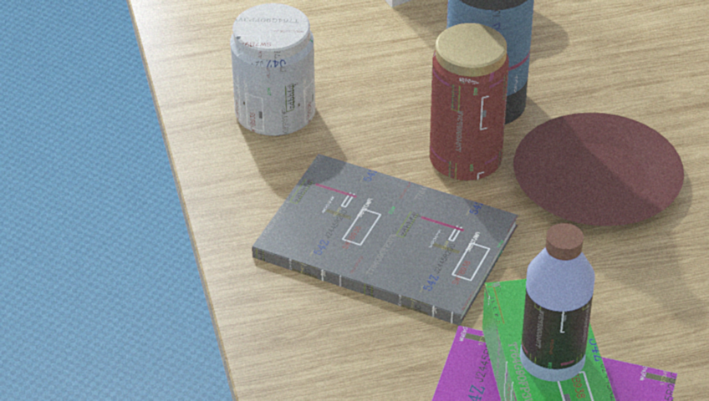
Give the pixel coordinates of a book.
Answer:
[387,238]

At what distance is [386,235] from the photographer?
5.964 ft

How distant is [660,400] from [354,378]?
0.916ft

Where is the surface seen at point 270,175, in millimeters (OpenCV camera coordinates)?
(-86, -25, 1904)

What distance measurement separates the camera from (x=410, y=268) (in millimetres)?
1784

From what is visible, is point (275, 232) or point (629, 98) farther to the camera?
point (629, 98)

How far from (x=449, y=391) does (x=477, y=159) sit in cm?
31.2

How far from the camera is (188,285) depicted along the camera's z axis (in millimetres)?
2885

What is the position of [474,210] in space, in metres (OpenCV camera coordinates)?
(0.120, 0.010, 1.844)

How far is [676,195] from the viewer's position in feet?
6.095

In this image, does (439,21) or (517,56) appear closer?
(517,56)

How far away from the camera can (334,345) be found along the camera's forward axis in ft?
5.678

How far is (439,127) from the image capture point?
185.9 cm

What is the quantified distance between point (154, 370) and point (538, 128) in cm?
101.2

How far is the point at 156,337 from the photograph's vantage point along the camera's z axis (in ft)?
9.204

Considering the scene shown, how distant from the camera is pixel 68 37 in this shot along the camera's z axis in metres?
3.345

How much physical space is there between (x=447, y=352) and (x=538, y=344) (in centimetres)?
18.8
